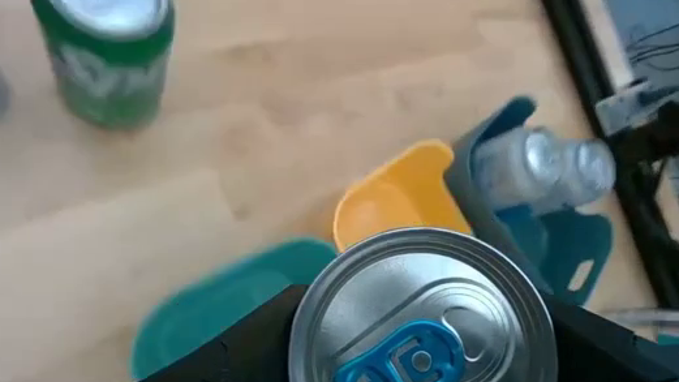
Sideways move to line up with the green can at (107, 29), please. Tell me briefly.
Should be 14.0 cm to the left.
On the wrist camera, does the arm need to shift up or down to be pointed dead at the green can at (107, 29)? Tell me briefly.
Up, in the camera frame.
How much more must the gripper move forward for its fingers to be level with the yellow tray at (402, 198)? Tell me briefly.
About 32.3 cm along the axis.
how far till the fingertips are even with the green can at (107, 29)
Tell me briefly.
Looks like 13.1 cm.
